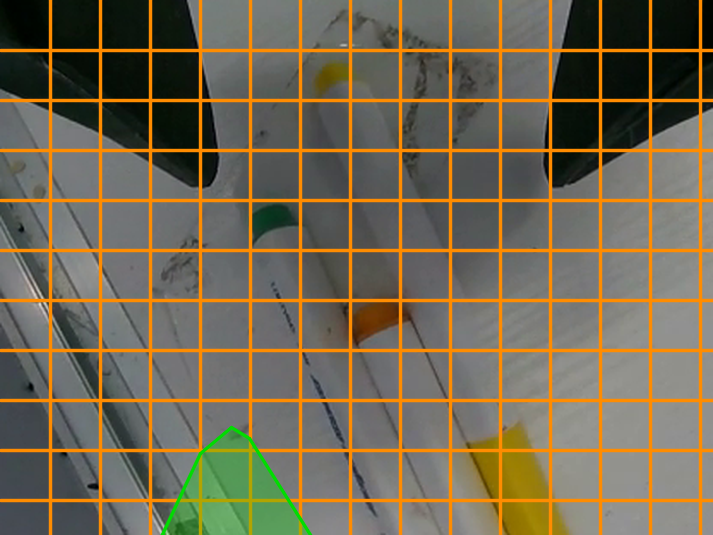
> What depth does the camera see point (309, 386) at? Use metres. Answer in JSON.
{"answer_m": 0.158}
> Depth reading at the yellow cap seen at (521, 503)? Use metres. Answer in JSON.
{"answer_m": 0.141}
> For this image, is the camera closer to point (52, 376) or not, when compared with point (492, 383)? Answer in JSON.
{"answer": false}
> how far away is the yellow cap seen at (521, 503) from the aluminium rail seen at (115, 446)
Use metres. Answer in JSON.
{"answer_m": 0.103}
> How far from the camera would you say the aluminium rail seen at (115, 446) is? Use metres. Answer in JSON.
{"answer_m": 0.174}
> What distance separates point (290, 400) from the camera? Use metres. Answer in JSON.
{"answer_m": 0.158}
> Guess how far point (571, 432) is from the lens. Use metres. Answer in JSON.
{"answer_m": 0.149}
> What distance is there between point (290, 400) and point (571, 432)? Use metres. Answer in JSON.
{"answer_m": 0.065}
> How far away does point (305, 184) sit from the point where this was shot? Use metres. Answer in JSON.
{"answer_m": 0.165}
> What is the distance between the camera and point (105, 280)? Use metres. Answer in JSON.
{"answer_m": 0.175}
